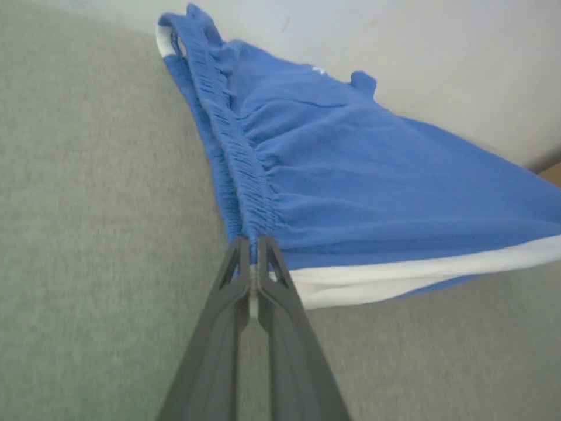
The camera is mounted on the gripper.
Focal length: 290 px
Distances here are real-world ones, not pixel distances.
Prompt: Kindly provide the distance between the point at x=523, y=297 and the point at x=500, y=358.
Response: 0.096 metres

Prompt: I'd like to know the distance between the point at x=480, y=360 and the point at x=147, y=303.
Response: 0.234 metres

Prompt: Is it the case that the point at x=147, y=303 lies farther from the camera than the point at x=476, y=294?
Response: nope

